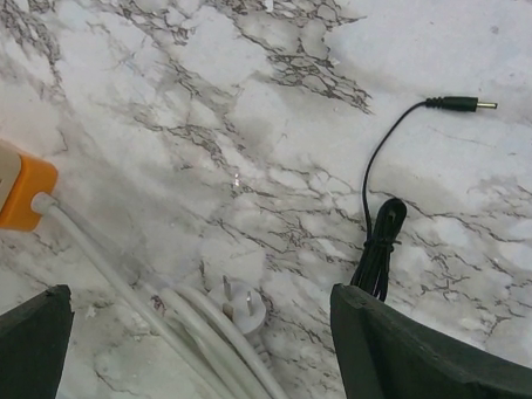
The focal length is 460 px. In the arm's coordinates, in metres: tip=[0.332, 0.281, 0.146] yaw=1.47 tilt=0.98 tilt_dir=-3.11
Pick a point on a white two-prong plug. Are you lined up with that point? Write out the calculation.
White two-prong plug: pixel (243, 304)
Where the gripper would land if it went straight down: (248, 290)
Offset right in the picture ~ -0.002 m
Offset up in the picture ~ -0.007 m
Picture right, in the arm's axes = (cos(yaw), sin(yaw)) = (cos(1.47), sin(1.47)) = (0.101, 0.995)
Picture up, in the arm's axes = (-sin(yaw), cos(yaw)) = (-0.995, 0.101)
Move = offset right * picture right + offset up * picture up = -0.002 * (0.101, 0.995) + (-0.007) * (-0.995, 0.101) = (0.007, -0.003) m
Goal = tip + move = (0.332, 0.281) + (0.007, -0.003) = (0.339, 0.278) m
Distance to move = sqrt(0.007**2 + (-0.003)**2) = 0.008 m
Lined up (within 0.02 m)? 0.008 < 0.02, so yes
